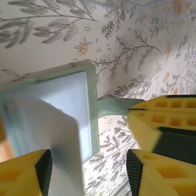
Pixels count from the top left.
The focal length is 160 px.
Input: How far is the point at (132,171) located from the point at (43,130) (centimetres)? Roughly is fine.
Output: 6 cm
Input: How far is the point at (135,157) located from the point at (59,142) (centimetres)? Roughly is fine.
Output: 4 cm
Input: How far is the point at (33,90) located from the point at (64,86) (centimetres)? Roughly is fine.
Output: 3 cm
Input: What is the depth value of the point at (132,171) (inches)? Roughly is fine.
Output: 3 in
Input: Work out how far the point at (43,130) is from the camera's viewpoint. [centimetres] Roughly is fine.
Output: 10 cm
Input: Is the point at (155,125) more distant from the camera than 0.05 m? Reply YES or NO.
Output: YES
